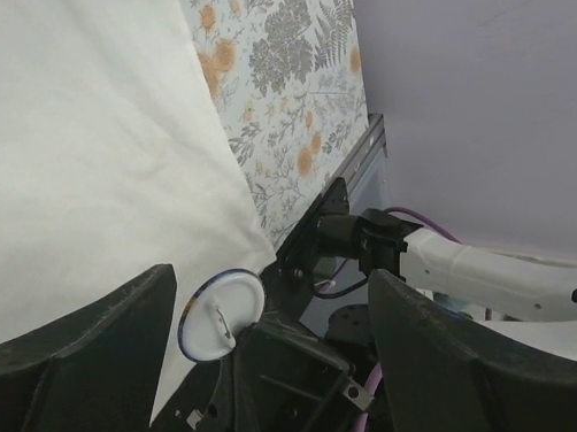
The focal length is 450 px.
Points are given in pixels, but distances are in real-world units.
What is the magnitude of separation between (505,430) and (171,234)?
360 mm

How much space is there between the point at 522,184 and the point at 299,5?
0.498 m

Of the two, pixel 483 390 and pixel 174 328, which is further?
pixel 174 328

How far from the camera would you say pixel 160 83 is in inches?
14.31

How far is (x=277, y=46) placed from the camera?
51.4 cm

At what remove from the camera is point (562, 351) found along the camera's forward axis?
1.128 feet

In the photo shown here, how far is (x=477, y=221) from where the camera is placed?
0.871m

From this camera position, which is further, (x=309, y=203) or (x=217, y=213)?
(x=309, y=203)

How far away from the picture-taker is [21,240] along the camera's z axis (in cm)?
27.9

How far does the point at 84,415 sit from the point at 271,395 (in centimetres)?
16.0

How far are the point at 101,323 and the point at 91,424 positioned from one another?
0.020m

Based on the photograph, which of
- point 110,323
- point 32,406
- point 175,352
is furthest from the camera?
point 175,352

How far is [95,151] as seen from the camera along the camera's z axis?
0.319 m

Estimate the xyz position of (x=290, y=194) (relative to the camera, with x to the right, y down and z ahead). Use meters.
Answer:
(0.002, -0.027, 0.581)

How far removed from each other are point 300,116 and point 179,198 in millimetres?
238

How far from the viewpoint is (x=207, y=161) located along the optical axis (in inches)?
16.69

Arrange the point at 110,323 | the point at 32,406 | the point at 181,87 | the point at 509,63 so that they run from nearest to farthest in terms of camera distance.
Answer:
the point at 32,406 < the point at 110,323 < the point at 181,87 < the point at 509,63

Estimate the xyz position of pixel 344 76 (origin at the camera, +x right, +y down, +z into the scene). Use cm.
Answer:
(8.3, -20.8, 67.8)

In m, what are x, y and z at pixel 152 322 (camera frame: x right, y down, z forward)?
(-0.037, 0.029, 0.121)

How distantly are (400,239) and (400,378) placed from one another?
0.451 meters

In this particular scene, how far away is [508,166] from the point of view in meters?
0.777

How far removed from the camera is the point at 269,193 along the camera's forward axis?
53.4 centimetres

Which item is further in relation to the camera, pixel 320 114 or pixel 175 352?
pixel 320 114
